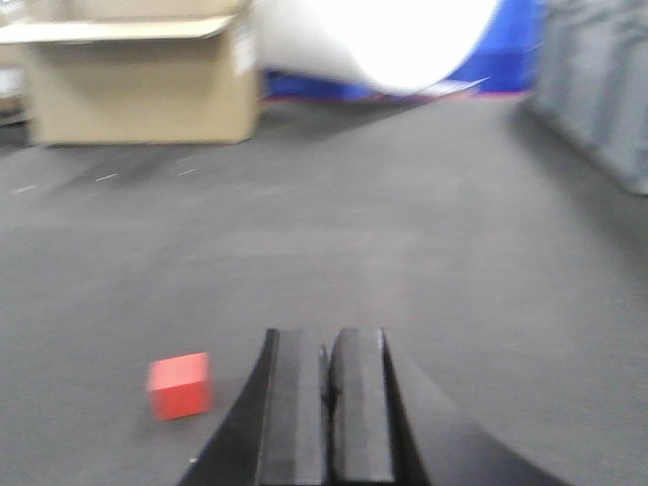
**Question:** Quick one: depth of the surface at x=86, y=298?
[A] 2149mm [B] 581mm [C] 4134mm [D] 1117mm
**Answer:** [B] 581mm

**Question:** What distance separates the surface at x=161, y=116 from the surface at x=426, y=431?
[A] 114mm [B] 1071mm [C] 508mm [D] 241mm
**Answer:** [B] 1071mm

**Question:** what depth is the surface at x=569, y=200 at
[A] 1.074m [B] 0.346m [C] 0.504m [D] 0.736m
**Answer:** [D] 0.736m

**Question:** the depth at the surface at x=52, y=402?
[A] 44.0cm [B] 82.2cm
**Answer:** [A] 44.0cm

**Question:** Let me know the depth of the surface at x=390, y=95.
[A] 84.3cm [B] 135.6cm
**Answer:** [B] 135.6cm

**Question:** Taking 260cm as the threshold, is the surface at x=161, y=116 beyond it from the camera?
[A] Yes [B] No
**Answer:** [B] No

